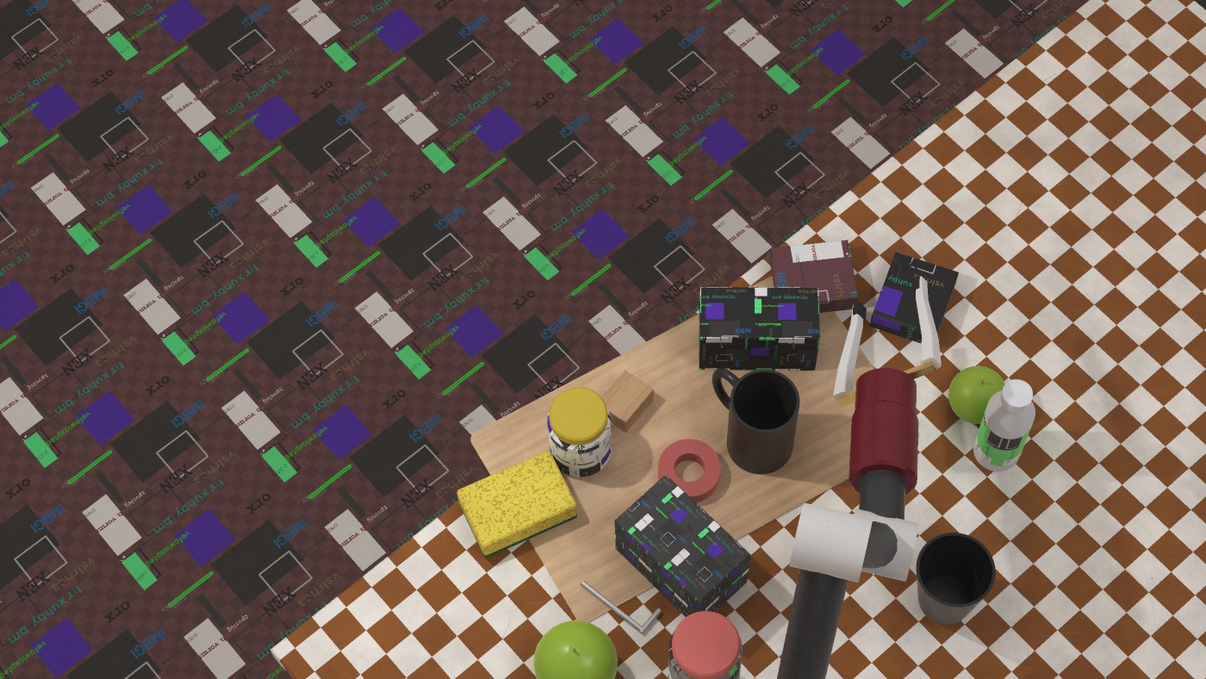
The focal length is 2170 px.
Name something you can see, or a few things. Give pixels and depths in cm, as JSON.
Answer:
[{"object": "mug", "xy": [760, 410], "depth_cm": 226.7}]

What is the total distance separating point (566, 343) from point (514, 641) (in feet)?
3.769

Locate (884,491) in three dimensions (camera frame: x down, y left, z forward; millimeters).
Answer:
(140, -260, 2000)

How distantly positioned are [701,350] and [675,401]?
6.6 cm

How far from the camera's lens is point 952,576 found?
2.194 m

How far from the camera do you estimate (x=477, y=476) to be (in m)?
3.193

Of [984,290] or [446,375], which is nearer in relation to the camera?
[984,290]

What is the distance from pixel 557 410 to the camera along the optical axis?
7.154 ft

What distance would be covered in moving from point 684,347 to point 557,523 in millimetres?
243

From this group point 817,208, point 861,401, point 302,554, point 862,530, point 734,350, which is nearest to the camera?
point 862,530

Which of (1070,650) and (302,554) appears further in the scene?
(302,554)

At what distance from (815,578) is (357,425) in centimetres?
151.4

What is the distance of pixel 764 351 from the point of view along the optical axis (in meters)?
2.261

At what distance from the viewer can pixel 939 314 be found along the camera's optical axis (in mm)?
2300

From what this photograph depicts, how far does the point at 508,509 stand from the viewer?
220.0 cm

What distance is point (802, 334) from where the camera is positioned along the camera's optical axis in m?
2.233

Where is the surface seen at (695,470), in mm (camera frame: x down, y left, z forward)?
(137, -96, 2253)

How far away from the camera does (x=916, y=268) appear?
232.4 cm
